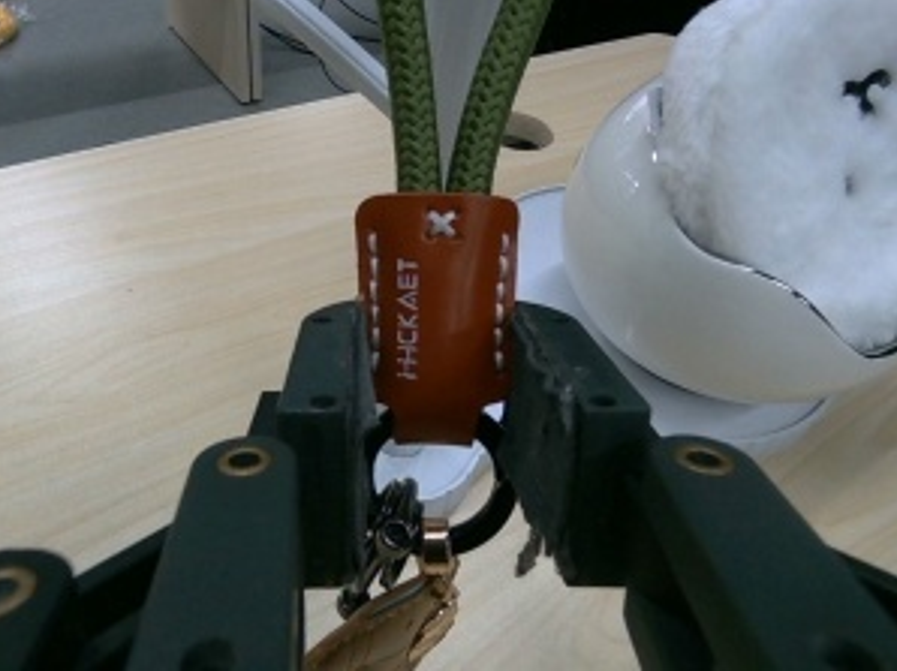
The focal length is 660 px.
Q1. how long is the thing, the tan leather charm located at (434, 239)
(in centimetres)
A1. About 3.4 cm

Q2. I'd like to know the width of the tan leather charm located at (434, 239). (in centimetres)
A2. About 1.9 cm

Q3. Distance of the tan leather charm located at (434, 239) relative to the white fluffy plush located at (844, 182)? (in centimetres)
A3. About 18.9 cm

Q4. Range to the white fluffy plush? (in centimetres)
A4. About 20.7 cm

